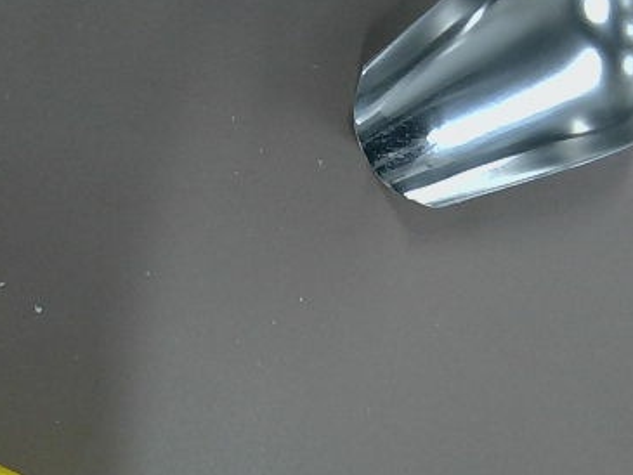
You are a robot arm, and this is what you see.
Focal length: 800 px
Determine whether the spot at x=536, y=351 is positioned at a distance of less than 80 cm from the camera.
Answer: Yes.
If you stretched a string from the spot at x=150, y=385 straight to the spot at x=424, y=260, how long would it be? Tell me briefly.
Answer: approx 13.7 cm
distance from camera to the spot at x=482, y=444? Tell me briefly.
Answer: It's roughly 37.2 cm from the lens.
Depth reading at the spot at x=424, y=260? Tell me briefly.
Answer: I'd say 36.8 cm.
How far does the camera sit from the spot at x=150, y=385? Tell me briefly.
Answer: Depth: 36.1 cm.
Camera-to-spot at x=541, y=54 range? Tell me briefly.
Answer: 34.5 cm.
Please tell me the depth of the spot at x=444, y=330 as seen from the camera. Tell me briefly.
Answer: Its depth is about 37.0 cm.
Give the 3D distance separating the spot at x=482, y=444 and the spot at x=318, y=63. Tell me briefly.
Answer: They're about 19.2 cm apart.
